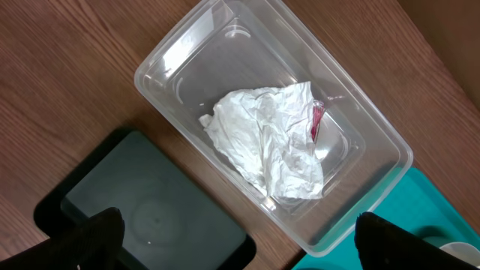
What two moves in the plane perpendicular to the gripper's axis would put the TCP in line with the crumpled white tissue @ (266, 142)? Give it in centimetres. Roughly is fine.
right 4 cm; down 8 cm
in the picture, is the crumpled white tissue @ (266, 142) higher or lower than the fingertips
higher
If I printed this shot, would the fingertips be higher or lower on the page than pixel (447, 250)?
higher
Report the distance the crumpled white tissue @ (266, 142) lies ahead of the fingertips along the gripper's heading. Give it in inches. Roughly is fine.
9 in
